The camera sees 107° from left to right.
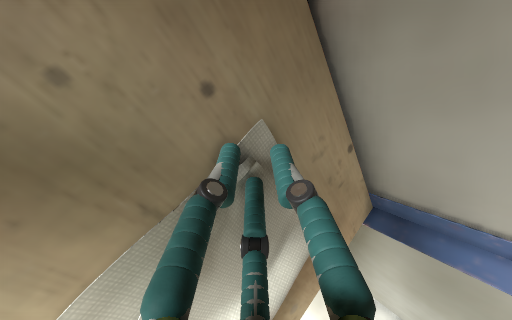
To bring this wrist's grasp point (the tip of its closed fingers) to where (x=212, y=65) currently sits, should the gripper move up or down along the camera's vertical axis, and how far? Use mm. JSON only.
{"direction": "up", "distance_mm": 70}

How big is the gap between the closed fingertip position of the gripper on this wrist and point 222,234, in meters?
0.063

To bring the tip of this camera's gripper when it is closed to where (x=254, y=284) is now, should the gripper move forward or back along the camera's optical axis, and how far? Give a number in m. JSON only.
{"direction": "back", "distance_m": 0.036}

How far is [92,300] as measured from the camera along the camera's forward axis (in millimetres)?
112

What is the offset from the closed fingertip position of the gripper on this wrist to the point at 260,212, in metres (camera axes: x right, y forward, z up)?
(0.003, -0.010, -0.025)

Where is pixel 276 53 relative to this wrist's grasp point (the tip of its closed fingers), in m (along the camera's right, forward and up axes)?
(0.017, 0.018, 0.092)

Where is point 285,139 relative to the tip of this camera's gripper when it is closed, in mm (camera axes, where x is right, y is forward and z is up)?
(27, 42, 27)

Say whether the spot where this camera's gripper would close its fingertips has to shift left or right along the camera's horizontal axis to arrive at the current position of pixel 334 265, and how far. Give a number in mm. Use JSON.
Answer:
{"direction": "right", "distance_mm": 25}

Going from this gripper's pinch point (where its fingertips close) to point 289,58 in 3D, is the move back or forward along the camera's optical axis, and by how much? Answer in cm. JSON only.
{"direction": "forward", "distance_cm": 2.6}

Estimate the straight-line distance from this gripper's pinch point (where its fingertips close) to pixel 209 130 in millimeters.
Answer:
43

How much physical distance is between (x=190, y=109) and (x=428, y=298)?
2.163 feet

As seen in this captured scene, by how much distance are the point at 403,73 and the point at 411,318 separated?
0.959 metres

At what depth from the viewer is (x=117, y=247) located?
115 mm

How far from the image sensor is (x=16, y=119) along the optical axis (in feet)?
0.270

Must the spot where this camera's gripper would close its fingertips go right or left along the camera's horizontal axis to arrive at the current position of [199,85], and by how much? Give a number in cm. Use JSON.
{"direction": "left", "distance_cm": 3.6}

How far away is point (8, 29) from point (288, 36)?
0.153 m

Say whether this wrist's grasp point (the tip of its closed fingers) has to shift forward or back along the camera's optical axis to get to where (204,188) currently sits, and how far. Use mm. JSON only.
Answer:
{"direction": "back", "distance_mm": 46}

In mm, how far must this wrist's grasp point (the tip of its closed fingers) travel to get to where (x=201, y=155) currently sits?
39

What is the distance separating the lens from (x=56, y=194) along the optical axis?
3.72 inches

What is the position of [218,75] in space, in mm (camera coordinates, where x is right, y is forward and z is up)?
(-25, 126, 56)
